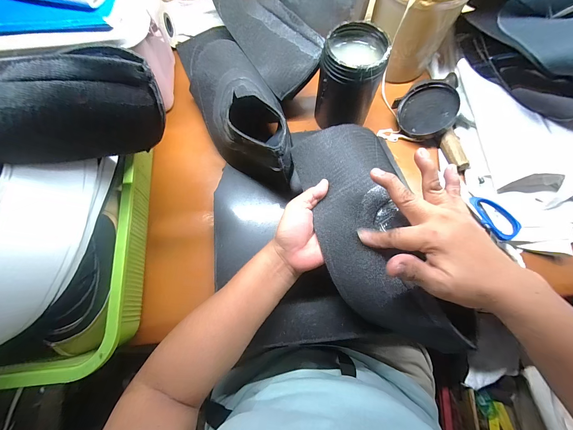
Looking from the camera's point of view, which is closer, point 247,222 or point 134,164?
point 134,164

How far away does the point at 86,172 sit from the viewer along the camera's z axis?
0.273 meters

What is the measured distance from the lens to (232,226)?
39.1 cm

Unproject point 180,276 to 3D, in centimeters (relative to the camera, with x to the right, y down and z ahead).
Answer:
(-20.0, 11.7, 48.1)

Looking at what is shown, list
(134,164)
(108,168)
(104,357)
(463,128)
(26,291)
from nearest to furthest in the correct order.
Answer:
(26,291), (104,357), (108,168), (134,164), (463,128)

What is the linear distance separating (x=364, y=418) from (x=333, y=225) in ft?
0.666

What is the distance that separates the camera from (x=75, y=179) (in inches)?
10.40

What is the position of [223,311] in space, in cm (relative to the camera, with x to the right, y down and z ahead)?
(-7.2, 11.1, 29.2)

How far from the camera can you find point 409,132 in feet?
1.476

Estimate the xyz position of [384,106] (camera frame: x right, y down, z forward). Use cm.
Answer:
(18.6, -20.5, 47.9)

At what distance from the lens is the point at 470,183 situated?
41.4 cm

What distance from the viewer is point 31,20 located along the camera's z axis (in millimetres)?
320

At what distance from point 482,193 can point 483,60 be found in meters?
0.211

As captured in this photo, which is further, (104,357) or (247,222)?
(247,222)

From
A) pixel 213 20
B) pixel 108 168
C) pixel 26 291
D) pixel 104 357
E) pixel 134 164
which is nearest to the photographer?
pixel 26 291

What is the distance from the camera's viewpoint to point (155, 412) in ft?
0.834

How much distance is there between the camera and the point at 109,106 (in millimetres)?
225

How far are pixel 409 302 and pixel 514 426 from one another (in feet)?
2.260

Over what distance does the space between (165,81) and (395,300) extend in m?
0.499

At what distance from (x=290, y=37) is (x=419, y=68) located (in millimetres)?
253

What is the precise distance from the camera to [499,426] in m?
0.622

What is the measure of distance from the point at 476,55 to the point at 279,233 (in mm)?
436

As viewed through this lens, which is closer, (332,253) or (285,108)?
(332,253)
